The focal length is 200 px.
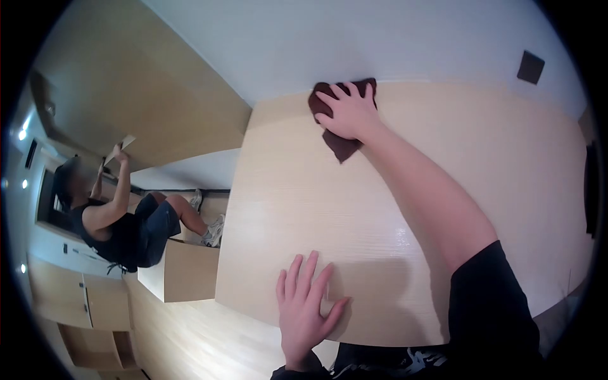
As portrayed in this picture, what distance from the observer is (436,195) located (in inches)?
6.65

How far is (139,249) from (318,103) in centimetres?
106.1

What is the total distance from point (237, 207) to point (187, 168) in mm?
1251

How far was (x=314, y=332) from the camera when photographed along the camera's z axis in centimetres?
21.6

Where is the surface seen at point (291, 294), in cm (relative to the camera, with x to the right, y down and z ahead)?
(-1.6, 15.5, 25.5)

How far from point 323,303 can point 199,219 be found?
1.156m

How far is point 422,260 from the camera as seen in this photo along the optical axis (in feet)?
0.751

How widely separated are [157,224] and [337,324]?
3.253 feet

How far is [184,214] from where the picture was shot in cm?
98.1

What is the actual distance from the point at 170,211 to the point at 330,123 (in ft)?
3.184

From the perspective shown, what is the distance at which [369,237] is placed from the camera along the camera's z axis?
0.274 m

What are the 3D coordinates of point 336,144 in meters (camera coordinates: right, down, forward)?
(0.059, -0.079, 0.333)

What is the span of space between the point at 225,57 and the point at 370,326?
0.581 meters

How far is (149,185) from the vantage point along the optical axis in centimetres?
174.3

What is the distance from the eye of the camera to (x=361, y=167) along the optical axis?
0.308 m

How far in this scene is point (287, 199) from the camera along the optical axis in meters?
0.338

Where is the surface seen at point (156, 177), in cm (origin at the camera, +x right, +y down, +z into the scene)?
(-150.2, -11.3, 159.5)

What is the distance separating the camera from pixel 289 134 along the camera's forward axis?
37.8cm
